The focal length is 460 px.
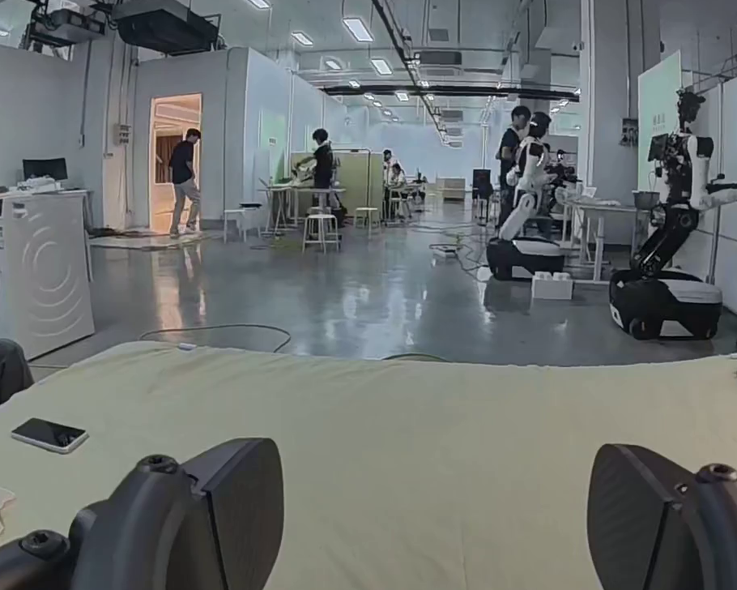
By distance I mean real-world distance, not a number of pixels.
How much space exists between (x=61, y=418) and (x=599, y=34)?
6.473 metres

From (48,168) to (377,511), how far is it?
7.340 metres

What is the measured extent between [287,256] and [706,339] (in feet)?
13.583

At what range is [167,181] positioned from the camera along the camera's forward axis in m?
6.817

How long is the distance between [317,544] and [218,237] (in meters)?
6.147

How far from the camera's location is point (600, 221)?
3.603 m

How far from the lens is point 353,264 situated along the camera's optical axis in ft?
15.446

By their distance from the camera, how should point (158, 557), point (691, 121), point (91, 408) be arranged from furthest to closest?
point (691, 121), point (91, 408), point (158, 557)

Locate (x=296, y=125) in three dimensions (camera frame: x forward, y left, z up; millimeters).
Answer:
(7136, 1243, 2735)

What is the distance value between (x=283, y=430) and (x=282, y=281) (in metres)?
3.403

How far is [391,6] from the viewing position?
6578 millimetres

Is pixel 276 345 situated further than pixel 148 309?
No

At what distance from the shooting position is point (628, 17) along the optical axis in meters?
4.613

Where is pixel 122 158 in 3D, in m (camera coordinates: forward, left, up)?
(6.552, 4.007, 2.058)

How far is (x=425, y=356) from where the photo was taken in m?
2.377

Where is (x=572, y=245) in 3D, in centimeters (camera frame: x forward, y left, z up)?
(405.9, -193.5, 45.2)

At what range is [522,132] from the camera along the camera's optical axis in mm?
4012

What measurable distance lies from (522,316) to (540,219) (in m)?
1.498

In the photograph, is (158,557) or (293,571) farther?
(293,571)

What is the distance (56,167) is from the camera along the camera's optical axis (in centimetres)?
579.0

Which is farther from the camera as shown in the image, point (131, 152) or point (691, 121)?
point (131, 152)

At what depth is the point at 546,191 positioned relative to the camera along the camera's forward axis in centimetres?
381.5

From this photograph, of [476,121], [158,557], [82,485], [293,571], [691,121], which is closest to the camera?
[158,557]
